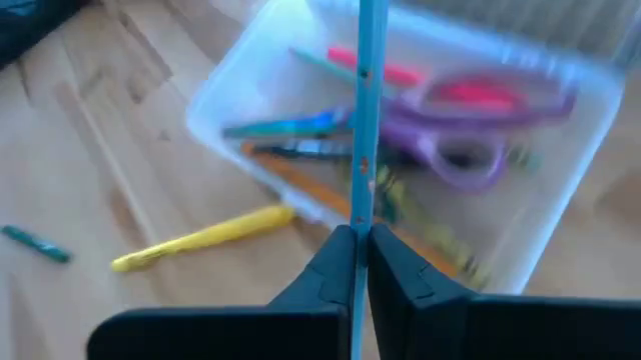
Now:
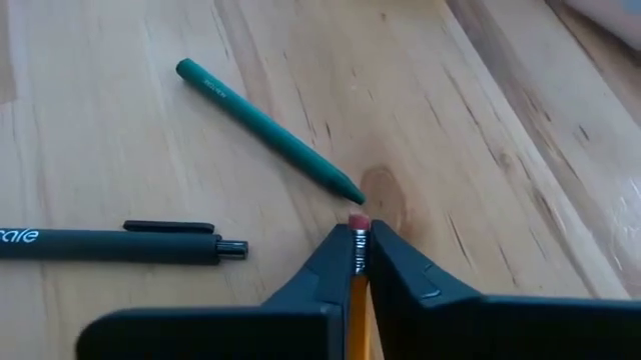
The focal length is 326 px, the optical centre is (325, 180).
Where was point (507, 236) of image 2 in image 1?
out of view
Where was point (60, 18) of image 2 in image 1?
out of view
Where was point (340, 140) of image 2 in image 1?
out of view
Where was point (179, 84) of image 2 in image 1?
out of view
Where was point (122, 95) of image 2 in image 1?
out of view
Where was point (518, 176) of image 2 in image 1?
out of view
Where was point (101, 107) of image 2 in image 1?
out of view
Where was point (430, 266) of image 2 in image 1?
on the gripper
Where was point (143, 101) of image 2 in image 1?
out of view
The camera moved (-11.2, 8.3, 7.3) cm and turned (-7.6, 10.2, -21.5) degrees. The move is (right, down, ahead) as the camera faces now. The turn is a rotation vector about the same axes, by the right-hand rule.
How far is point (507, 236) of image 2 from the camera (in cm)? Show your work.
Match in image 1: out of view, so can't triangulate
Depth: about 9.7 cm
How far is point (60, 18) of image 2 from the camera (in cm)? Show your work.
Match in image 1: out of view, so can't triangulate
Depth: about 10.9 cm
